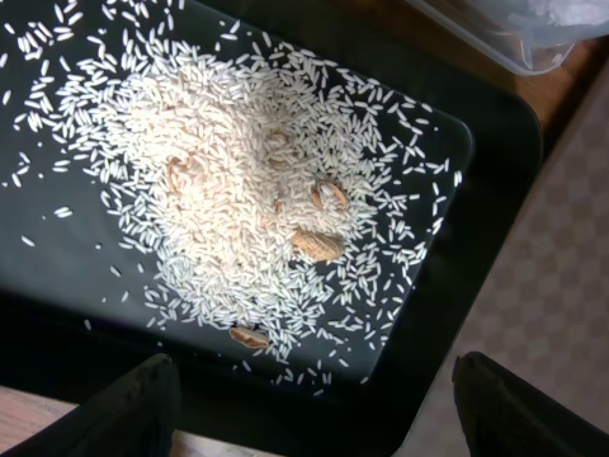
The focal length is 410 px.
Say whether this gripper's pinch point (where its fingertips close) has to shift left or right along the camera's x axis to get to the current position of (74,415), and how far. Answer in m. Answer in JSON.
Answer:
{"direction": "left", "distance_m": 0.039}

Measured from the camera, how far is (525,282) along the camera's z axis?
0.23 m

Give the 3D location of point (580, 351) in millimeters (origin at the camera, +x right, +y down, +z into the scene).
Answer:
(164, 73, 238)

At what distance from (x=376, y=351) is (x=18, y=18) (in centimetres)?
22.8

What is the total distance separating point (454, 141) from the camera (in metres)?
0.20

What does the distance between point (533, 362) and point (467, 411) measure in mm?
195

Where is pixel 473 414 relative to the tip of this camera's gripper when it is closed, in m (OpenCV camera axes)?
(0.030, 0.000, -0.021)

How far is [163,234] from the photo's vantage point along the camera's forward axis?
0.649 ft

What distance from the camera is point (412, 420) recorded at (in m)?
0.19

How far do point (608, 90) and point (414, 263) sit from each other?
5.18 inches

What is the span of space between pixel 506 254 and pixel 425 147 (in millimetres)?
75

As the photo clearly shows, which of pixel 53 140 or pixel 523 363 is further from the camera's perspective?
pixel 523 363

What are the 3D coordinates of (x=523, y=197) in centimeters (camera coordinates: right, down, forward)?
(9.2, -1.3, 17.1)

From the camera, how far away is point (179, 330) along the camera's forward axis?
0.21 meters

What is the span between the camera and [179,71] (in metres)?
0.18

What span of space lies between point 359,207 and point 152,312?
11.6cm

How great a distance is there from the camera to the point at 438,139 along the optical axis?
0.666 ft

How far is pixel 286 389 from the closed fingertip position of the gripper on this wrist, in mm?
142

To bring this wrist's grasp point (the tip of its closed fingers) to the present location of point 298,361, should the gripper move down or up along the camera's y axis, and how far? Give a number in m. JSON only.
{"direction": "down", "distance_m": 0.038}

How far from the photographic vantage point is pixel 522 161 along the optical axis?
0.18 metres

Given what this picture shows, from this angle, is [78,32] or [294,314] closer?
[78,32]

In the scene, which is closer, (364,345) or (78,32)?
(78,32)

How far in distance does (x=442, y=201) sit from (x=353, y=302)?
0.07 metres

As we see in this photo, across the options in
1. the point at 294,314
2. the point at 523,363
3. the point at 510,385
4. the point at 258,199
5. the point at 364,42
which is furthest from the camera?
the point at 523,363

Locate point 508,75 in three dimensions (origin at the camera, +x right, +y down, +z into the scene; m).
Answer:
(0.100, -0.075, 0.199)

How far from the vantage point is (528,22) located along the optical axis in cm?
17.6

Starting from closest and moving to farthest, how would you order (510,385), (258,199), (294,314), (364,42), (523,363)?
(510,385)
(364,42)
(258,199)
(294,314)
(523,363)
